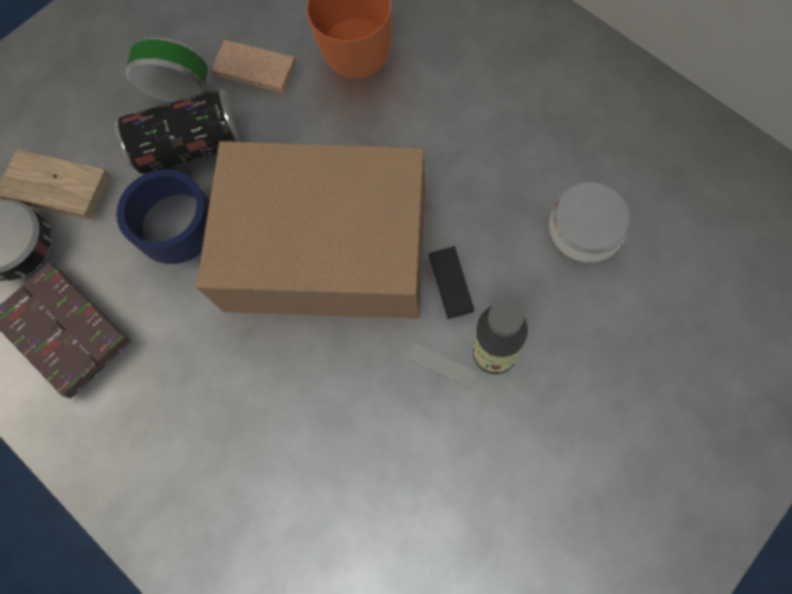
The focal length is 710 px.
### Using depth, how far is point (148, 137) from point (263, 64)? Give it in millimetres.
169 millimetres

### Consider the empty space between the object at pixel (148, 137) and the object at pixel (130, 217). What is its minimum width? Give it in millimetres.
15 millimetres

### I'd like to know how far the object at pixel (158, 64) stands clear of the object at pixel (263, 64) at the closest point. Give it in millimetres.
11 millimetres

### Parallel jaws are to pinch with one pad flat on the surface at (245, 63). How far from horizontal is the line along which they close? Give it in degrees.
90 degrees

